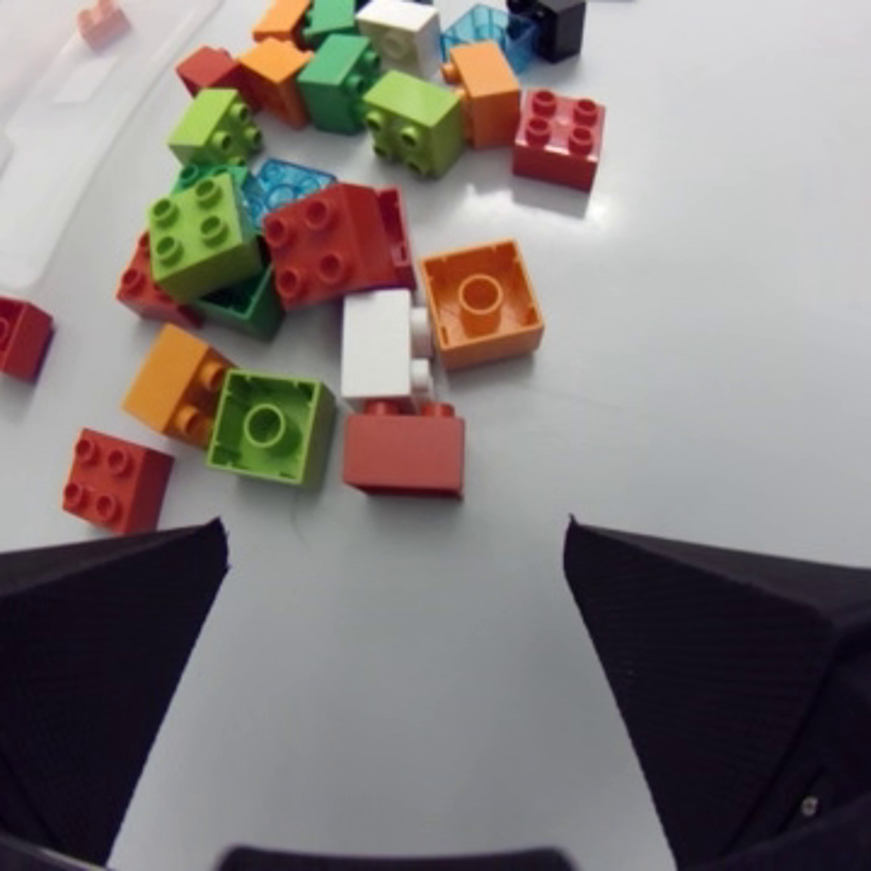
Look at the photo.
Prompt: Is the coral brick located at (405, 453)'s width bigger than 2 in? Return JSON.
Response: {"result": false}

